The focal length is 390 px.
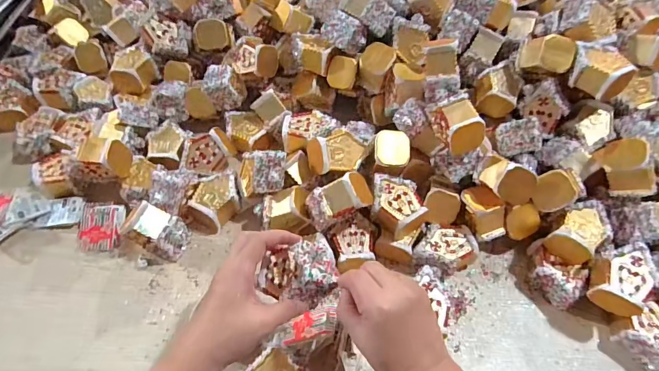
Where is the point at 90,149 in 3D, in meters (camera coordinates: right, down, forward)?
(-0.322, -0.049, 0.530)

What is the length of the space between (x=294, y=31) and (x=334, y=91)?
0.120 m

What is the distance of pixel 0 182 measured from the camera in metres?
0.607

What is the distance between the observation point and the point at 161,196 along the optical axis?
52.8cm

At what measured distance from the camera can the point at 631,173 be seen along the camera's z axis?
1.595ft

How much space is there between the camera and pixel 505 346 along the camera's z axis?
1.637 ft

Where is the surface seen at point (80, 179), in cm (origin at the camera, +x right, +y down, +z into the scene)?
(-35.3, -0.9, 55.8)

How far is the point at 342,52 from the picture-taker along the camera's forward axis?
62.1cm

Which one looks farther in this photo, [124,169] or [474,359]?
[124,169]

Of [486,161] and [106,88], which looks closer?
[486,161]

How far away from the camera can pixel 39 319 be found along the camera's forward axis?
19.34 inches

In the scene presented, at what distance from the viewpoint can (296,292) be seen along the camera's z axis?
14.77 inches

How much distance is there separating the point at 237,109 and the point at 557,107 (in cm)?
48.6

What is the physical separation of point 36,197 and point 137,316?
9.84 inches

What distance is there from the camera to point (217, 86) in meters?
0.603

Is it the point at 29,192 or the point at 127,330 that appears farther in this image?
the point at 29,192

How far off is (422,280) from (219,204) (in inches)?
11.47

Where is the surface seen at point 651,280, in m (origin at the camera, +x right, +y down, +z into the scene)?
(0.375, 0.110, 0.457)

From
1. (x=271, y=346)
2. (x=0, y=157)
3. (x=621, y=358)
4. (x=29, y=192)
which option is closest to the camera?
(x=271, y=346)

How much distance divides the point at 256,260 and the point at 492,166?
0.330 metres

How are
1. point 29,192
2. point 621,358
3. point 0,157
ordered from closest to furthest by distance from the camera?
point 621,358 → point 29,192 → point 0,157

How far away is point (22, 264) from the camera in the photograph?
0.524 meters

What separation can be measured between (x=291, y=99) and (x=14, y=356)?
51.7 cm
